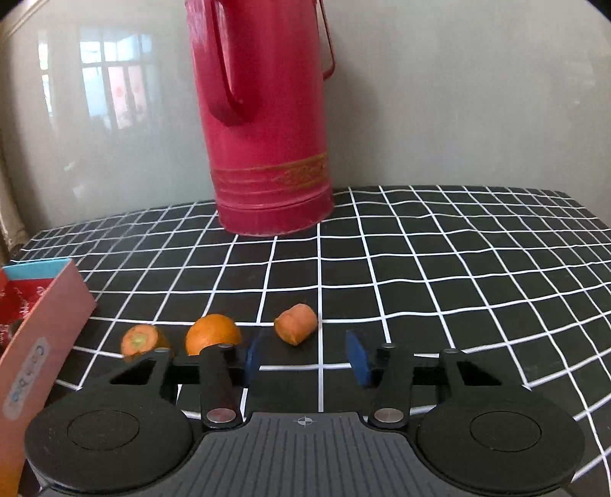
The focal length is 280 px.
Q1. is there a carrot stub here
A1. Yes

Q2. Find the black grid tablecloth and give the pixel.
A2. (439, 268)

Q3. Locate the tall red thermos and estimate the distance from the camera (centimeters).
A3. (264, 126), 25cm

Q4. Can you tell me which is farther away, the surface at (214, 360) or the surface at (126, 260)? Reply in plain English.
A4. The surface at (126, 260) lies farther out.

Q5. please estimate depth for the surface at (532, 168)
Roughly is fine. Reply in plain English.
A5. It's roughly 38cm from the lens.

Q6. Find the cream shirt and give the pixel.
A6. I can't spot any cream shirt.

